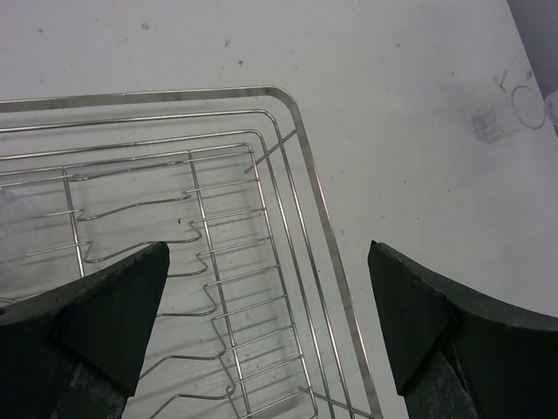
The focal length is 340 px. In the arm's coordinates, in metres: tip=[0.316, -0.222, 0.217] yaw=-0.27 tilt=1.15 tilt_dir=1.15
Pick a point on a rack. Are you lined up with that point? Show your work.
Rack: pixel (115, 174)
Where the gripper would land if lowered straight down: (205, 292)
Error right in the image ~ -0.094 m
Error up in the image ~ 0.110 m
Image right, in the arm's axes = (cos(yaw), sin(yaw)) = (cos(-0.27), sin(-0.27)) = (0.964, -0.267)
Image up, in the arm's axes = (-sin(yaw), cos(yaw)) = (0.267, 0.964)
Move = error right * image right + error up * image up = -0.094 * (0.964, -0.267) + 0.110 * (0.267, 0.964) = (-0.061, 0.131) m
Goal = tip + move = (0.316, -0.222) + (-0.061, 0.131) = (0.255, -0.091) m
Distance to move = sqrt((-0.061)**2 + 0.131**2) = 0.145 m
Lined up (within 0.02 m)? 0.145 >= 0.02, so no
